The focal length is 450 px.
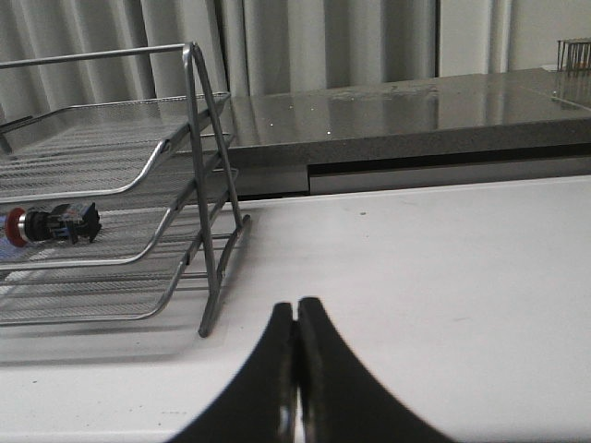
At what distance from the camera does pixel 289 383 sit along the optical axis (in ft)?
0.25

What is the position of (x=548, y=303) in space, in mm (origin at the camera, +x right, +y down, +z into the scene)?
(245, 88, 439)

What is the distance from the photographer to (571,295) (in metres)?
0.45

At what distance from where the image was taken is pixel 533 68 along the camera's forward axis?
120.6 cm

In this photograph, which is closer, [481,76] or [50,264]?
[50,264]

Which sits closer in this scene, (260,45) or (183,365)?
(183,365)

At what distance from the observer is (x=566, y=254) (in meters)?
0.52

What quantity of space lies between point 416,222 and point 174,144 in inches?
14.11

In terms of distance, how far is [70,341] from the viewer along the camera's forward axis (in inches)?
17.95

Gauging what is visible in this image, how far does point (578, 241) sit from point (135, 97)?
1.20 m

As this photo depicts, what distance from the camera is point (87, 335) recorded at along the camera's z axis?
1.518 feet

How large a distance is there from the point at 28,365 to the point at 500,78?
111.7 centimetres

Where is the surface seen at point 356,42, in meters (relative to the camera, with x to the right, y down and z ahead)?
(0.176, -0.460, 1.253)

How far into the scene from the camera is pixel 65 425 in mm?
358

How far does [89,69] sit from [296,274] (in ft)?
3.52

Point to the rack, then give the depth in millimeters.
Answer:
(112, 185), 397 millimeters

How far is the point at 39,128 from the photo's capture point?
2.010 ft

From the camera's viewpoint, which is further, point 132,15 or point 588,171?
point 132,15
